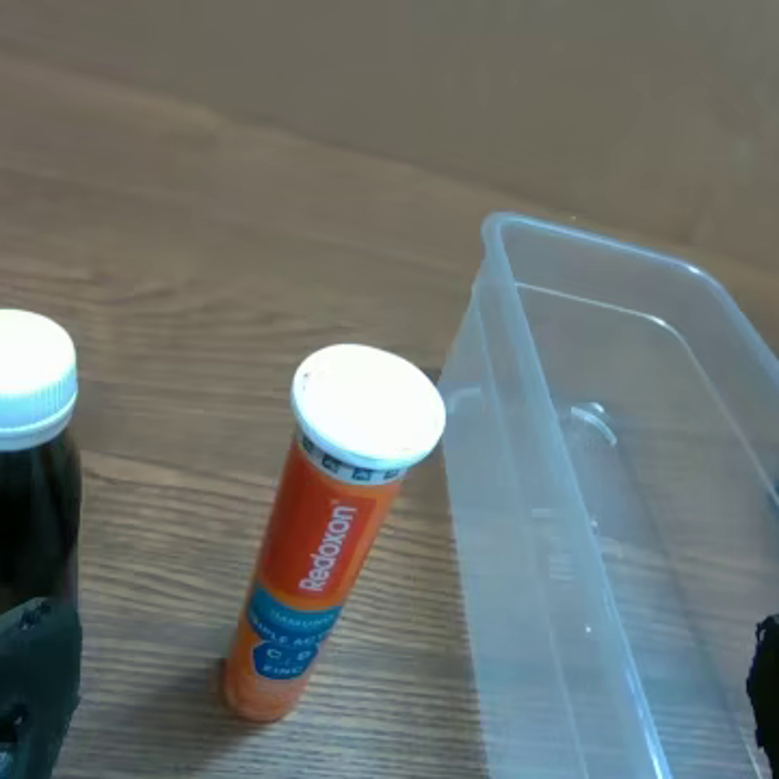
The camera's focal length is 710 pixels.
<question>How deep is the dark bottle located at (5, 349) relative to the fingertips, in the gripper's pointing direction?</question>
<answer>around 7.5 cm</answer>
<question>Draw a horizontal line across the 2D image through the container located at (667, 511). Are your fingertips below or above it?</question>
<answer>below</answer>
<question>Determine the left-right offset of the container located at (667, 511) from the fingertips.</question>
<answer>right: 13.3 cm</answer>
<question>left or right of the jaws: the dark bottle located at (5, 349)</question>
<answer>left</answer>
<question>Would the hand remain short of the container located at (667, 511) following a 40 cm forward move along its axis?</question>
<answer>no</answer>
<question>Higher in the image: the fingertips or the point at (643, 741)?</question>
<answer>the fingertips</answer>
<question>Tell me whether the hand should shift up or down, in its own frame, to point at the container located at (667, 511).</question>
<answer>down</answer>
